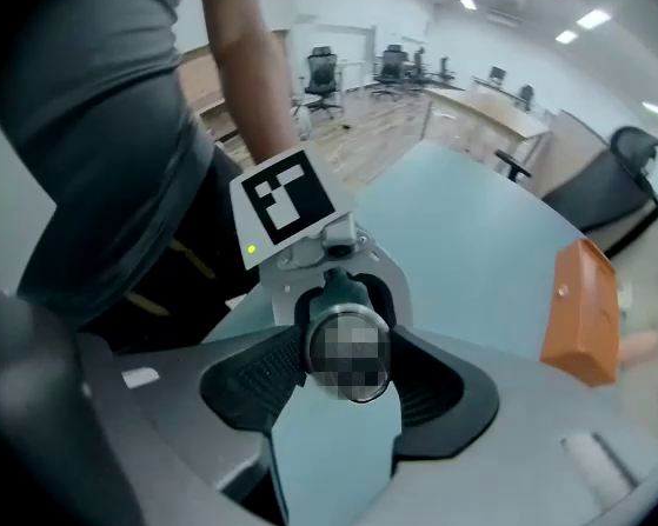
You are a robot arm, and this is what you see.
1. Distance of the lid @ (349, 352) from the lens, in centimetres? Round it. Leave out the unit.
9
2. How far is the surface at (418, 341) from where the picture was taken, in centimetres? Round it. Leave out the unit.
7
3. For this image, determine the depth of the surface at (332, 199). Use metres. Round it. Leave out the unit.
0.12
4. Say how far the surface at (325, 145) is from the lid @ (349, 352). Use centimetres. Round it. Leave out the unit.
235
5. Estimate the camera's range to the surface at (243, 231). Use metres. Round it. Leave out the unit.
0.12
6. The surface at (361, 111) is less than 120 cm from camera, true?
Nope
